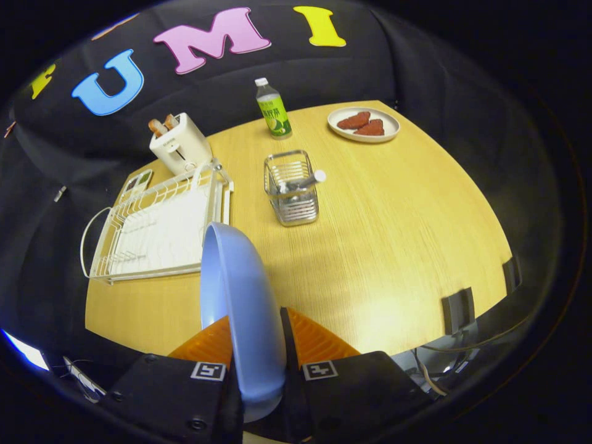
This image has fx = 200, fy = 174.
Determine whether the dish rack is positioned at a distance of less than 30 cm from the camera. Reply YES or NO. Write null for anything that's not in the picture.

NO

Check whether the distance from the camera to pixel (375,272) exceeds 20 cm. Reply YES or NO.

YES

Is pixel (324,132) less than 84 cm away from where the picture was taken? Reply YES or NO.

YES

